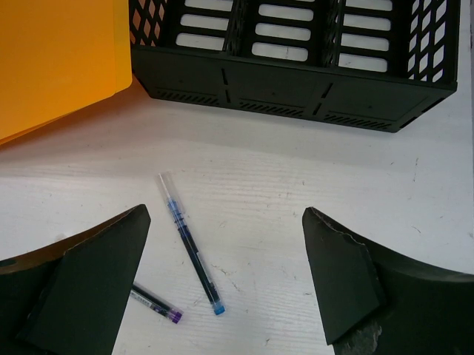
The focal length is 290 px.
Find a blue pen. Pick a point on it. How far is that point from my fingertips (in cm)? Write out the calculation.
Where the fingertips would meet: pixel (224, 214), depth ≈ 14.9 cm
Blue pen: pixel (165, 184), depth ≈ 28.5 cm
Ahead = object depth - fingertip depth = 28.5 - 14.9 = 13.6 cm
Right of the fingertips ≈ -6.4 cm
Down from the fingertips ≈ -1.4 cm
Distance = sqrt(ahead^2 + right^2 + down^2) = sqrt(13.6^2 + (-6.4)^2 + (-1.4)^2) = 15.1 cm
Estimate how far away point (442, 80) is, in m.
0.220
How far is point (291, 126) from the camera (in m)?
0.290
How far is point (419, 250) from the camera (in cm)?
26.5
